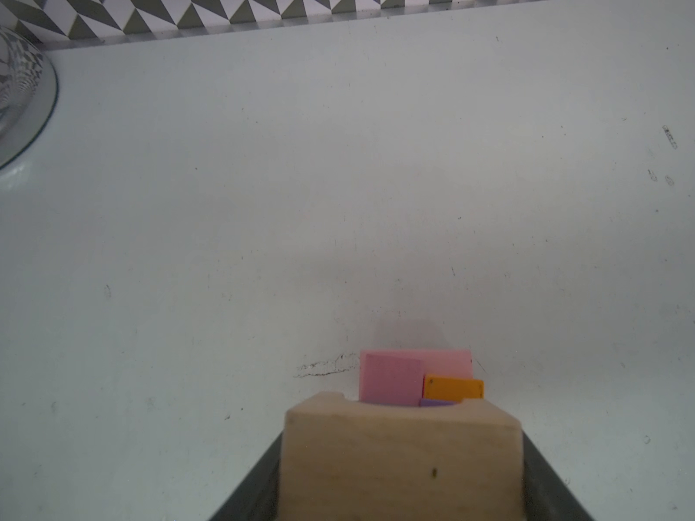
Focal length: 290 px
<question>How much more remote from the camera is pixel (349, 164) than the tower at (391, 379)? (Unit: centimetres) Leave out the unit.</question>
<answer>9.2</answer>
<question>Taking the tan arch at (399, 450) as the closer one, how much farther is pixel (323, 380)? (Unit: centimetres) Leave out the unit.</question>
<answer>10.4</answer>
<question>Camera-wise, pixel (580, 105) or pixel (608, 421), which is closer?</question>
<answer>pixel (608, 421)</answer>
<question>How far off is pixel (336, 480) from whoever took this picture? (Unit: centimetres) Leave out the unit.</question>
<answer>7.3</answer>
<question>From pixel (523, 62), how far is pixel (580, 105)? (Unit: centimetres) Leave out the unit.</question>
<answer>6.1</answer>
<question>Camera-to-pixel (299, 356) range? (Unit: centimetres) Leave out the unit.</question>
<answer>18.3</answer>
